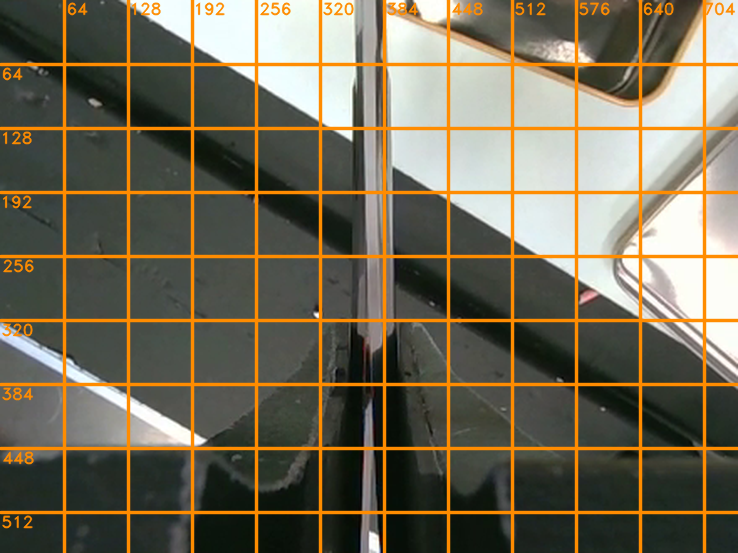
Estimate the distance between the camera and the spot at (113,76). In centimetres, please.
27.7
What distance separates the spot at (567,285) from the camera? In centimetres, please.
27.9
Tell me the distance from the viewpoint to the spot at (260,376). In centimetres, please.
30.6
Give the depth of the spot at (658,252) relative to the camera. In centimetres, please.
26.6
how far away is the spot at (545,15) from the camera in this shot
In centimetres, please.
23.3
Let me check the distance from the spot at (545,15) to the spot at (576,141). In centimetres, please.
5.0
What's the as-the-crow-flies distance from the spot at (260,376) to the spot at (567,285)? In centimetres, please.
14.4
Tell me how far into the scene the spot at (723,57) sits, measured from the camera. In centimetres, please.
23.7
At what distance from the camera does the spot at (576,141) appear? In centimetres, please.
25.5
